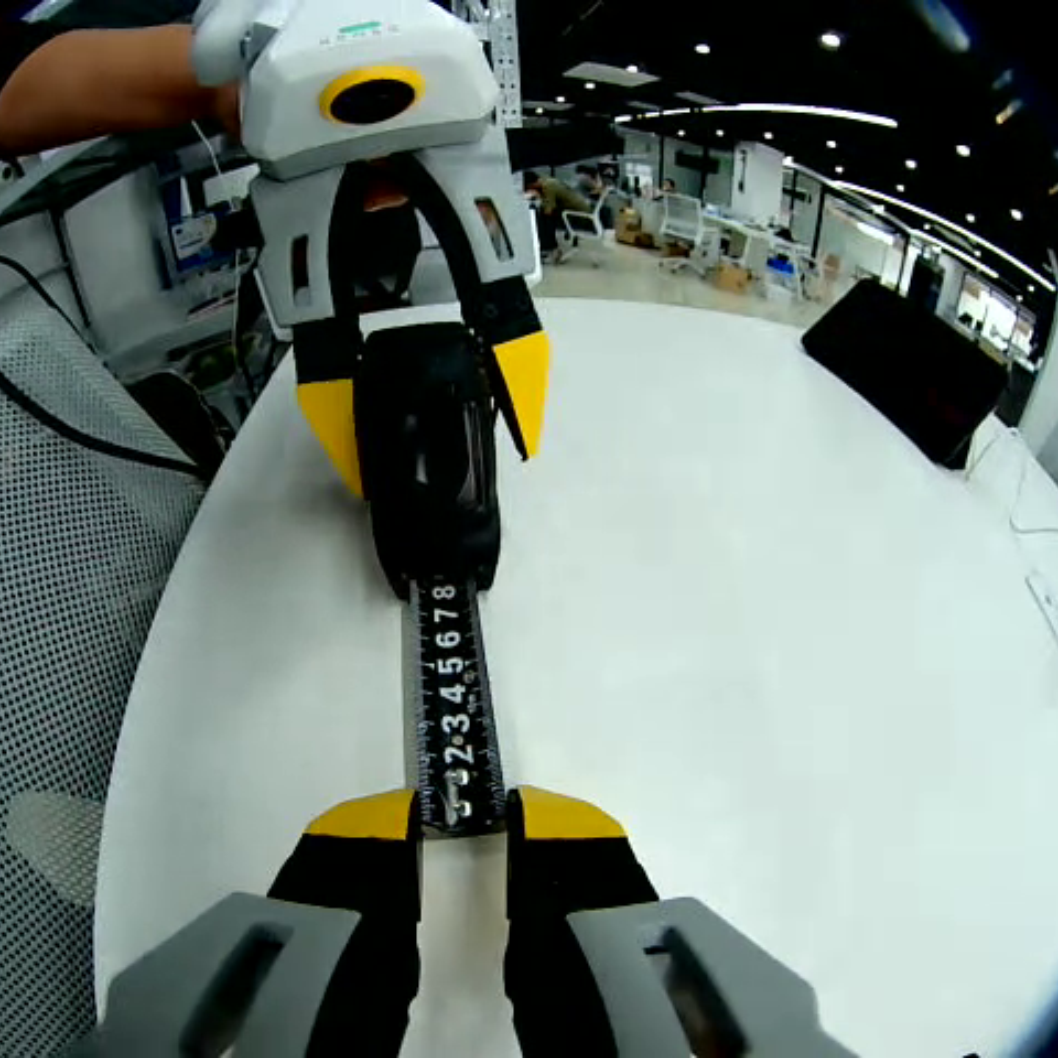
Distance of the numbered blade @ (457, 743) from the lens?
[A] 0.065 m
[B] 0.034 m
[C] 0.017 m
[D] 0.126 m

D

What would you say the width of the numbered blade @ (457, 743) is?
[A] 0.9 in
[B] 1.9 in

A

